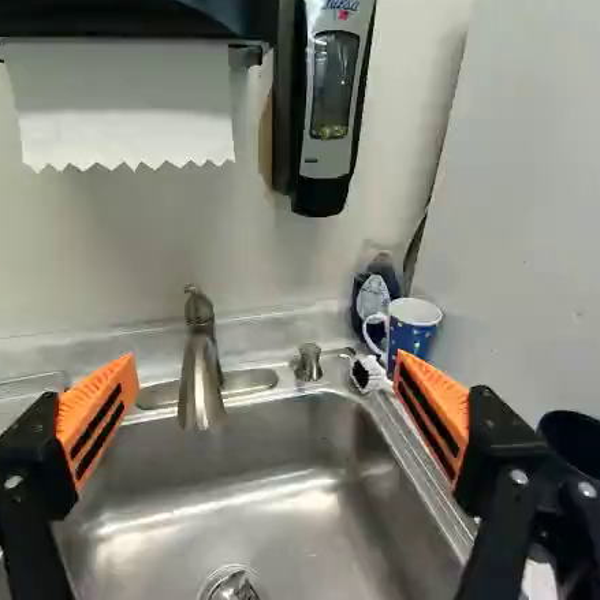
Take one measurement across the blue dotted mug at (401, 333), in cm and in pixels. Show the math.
Physical size ~ 14.1 cm
Endpoints: (373, 352), (439, 310)
Apparent size = sqrt((439 - 373)**2 + (352 - 310)**2) = 78 px
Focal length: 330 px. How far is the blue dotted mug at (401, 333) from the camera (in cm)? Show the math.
Distance from the camera = focal length * physical size / apparent size = 330 * 14.1 / 78 = 59.7 cm
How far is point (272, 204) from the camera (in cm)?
58.8
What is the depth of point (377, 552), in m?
0.531
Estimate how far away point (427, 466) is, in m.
0.474
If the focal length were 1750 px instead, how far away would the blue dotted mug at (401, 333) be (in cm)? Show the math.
Distance from the camera = focal length * physical size / apparent size = 1750 * 14.1 / 78 = 316.3 cm
